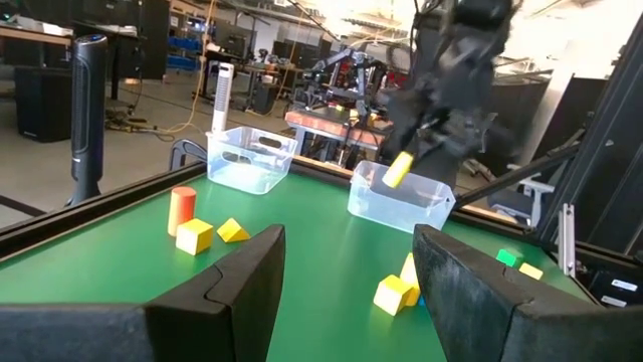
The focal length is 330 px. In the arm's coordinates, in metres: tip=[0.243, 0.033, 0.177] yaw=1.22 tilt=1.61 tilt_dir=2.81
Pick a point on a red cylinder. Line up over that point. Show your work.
Red cylinder: pixel (181, 204)
Where the gripper would land: below the picture
Offset right in the picture: about -0.167 m
Offset up in the picture: about 0.285 m
Picture right, in the arm's axes = (cos(yaw), sin(yaw)) = (cos(1.22), sin(1.22)) = (0.344, 0.939)
Picture up, in the arm's axes = (-sin(yaw), cos(yaw)) = (-0.939, 0.344)
Move = offset right * picture right + offset up * picture up = -0.167 * (0.344, 0.939) + 0.285 * (-0.939, 0.344) = (-0.325, -0.059) m
New position = tip + move = (0.243, 0.033) + (-0.325, -0.059) = (-0.082, -0.026) m
Distance to move = sqrt((-0.325)^2 + (-0.059)^2) = 0.330 m
Lined up already (within 0.02 m)? 0.330 >= 0.02, so no
